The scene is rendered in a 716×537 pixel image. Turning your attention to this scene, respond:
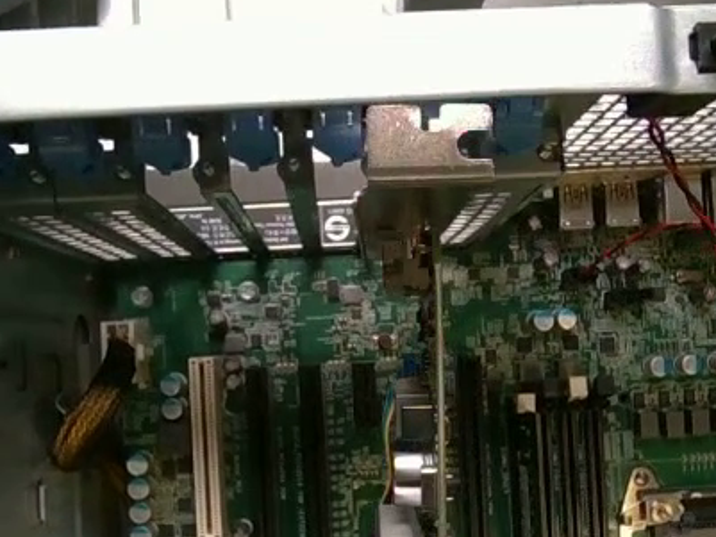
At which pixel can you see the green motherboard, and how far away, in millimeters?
[318,348], 275 millimeters

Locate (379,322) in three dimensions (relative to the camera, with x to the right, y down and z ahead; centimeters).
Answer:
(0.8, 2.1, 27.8)

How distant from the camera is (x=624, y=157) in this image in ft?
0.800

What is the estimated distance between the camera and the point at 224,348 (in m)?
0.272

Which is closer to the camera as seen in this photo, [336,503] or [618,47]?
[618,47]

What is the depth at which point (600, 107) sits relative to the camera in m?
0.191

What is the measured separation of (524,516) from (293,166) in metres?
0.174

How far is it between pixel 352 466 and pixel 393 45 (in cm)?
18.1

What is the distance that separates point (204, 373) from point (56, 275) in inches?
2.46

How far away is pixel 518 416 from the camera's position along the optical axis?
267 mm

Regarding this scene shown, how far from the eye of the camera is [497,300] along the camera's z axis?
28.0 centimetres

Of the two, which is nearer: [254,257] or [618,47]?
[618,47]

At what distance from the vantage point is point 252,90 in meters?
0.131

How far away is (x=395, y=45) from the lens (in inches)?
5.21

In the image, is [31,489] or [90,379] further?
[90,379]

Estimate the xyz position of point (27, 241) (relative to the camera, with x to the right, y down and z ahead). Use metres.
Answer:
(-0.097, -0.008, 0.207)

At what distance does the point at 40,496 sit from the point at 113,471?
0.052m

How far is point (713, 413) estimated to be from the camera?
0.273 metres

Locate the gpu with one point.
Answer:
(407, 462)
